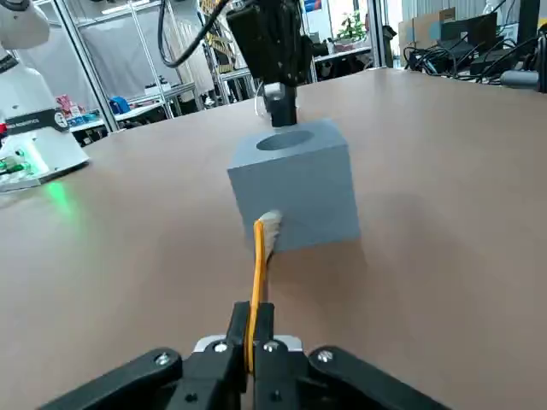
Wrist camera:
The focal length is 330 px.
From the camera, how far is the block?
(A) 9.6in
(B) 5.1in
(A) 9.6in
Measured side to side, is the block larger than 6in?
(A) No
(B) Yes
(A) No
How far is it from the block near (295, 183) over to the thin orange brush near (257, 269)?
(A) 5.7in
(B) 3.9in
(B) 3.9in
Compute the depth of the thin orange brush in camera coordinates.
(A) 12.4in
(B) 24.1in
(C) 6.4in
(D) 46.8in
(C) 6.4in
